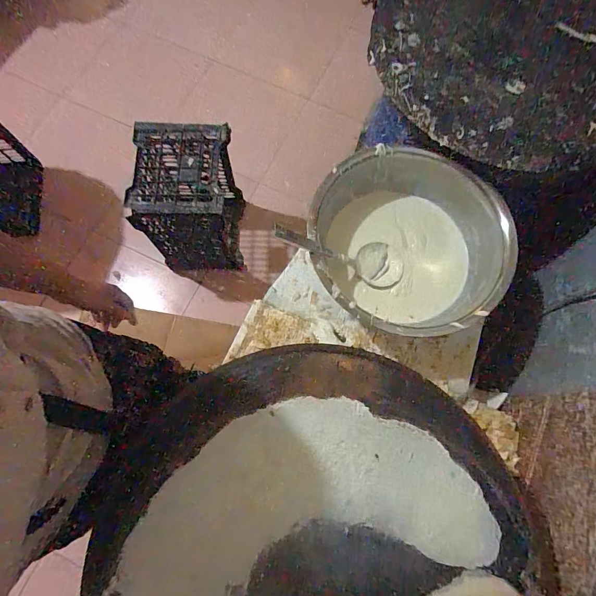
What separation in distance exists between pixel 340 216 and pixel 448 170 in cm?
26.3

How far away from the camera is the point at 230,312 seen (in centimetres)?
143.4

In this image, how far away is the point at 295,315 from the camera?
0.834 meters

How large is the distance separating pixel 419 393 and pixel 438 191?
21.07 inches

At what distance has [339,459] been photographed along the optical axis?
46.9cm

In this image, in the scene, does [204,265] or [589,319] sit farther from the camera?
[204,265]

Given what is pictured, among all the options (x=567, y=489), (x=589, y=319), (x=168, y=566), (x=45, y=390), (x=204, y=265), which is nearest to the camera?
(x=168, y=566)

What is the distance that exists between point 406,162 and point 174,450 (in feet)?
2.401

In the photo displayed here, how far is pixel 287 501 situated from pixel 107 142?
3.972 feet

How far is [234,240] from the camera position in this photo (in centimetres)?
148.1

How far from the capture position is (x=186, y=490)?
46.5cm

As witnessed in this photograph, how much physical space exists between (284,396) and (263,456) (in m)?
0.080

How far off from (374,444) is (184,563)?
0.274m

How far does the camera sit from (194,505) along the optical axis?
0.459 meters

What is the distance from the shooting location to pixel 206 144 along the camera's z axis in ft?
3.642

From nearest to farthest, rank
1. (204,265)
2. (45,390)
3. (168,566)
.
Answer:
(168,566), (45,390), (204,265)

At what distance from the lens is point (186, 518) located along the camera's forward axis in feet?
1.495

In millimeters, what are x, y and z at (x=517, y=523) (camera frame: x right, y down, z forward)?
(280, 288, 464)

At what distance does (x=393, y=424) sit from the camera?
0.488 m

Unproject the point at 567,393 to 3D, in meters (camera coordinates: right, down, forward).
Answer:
(0.527, 0.186, 0.711)

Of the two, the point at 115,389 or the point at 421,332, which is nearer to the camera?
the point at 115,389

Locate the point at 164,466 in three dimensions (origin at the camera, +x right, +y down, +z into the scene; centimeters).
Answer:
(-17.2, 21.8, 47.0)

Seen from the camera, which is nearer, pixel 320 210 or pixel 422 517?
pixel 422 517
